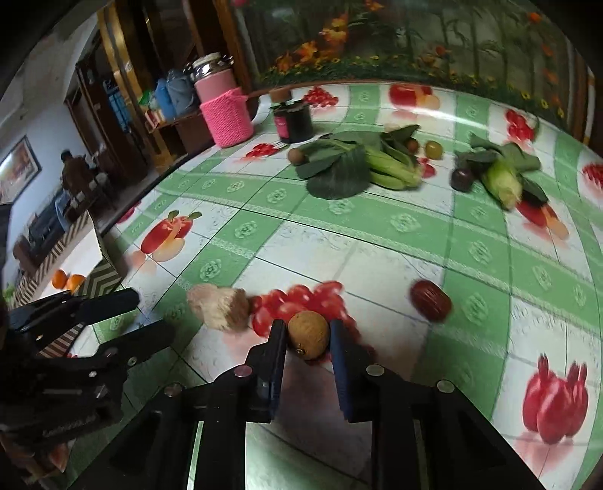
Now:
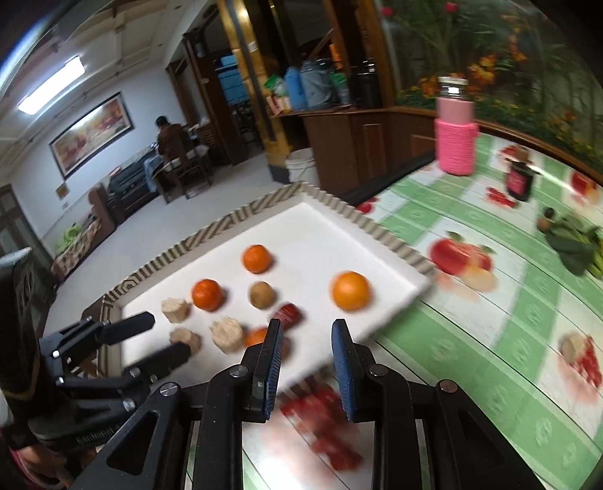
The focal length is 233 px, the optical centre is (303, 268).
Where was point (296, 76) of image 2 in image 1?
[164, 87]
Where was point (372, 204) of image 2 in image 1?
[135, 209]
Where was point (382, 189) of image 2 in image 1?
[150, 189]
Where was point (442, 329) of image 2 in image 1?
hidden
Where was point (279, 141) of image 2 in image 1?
[163, 153]
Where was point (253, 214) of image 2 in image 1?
[65, 247]
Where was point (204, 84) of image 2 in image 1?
[96, 110]
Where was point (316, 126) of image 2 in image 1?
[187, 131]
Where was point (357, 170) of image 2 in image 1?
hidden
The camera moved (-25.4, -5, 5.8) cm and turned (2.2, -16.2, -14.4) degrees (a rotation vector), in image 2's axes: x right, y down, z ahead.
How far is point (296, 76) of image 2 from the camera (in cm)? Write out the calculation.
In image 1: (164, 87)
Lens distortion: too large to triangulate
Depth ≈ 117.5 cm
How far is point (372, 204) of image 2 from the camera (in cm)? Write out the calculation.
In image 1: (135, 209)
Lens distortion: too large to triangulate
Depth ≈ 31.7 cm
